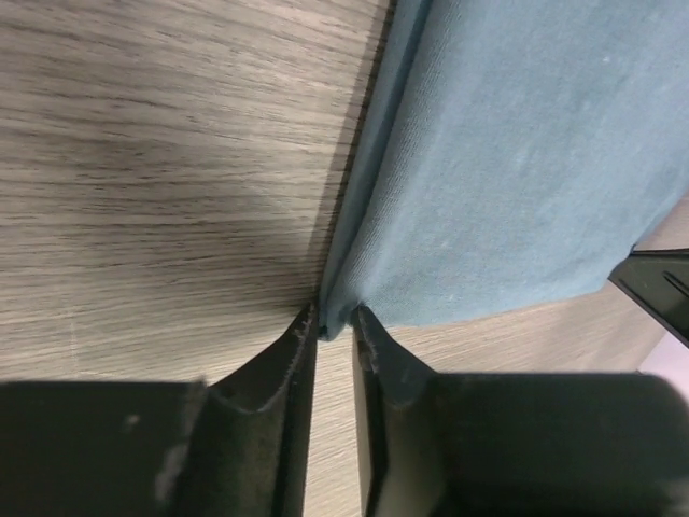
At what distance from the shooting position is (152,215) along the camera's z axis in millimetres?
101

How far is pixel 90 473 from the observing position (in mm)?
30

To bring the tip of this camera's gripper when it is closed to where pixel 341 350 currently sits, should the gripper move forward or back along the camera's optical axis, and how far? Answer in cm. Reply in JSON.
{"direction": "forward", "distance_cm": 2.6}

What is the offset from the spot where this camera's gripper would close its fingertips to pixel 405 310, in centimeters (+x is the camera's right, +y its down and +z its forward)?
(2.8, 0.2, 2.7)

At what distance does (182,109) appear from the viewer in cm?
9.2

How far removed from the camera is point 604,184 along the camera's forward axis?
0.685ft

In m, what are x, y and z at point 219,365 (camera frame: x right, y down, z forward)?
(-0.042, 0.035, 0.141)

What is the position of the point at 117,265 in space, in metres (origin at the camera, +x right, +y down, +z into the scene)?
(-0.056, 0.001, 0.103)

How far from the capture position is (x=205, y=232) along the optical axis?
4.39 inches

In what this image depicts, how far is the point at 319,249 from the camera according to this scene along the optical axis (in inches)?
5.41

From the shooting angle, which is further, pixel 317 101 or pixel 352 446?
pixel 352 446

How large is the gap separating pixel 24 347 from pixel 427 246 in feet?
0.42

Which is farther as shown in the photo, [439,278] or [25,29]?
[439,278]

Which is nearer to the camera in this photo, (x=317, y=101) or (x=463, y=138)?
(x=317, y=101)

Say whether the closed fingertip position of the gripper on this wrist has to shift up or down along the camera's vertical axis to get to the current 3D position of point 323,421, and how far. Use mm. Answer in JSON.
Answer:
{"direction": "down", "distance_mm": 57}

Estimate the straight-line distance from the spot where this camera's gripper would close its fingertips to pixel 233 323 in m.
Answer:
0.04

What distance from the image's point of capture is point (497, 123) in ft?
0.47

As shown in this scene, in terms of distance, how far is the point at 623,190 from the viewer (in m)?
0.22

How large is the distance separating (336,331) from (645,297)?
0.747 feet

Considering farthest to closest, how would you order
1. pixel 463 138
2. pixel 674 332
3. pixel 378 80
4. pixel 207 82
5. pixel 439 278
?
1. pixel 674 332
2. pixel 439 278
3. pixel 463 138
4. pixel 378 80
5. pixel 207 82

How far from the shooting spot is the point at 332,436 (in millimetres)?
211

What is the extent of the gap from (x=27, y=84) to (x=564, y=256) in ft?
0.77

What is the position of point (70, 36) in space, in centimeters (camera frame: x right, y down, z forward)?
(-5.0, -4.1, 7.5)

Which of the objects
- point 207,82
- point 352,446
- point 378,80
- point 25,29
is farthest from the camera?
point 352,446

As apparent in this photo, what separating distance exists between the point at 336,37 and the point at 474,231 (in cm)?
9.8

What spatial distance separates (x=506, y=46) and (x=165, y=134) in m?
0.10

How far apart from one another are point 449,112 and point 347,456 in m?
0.19
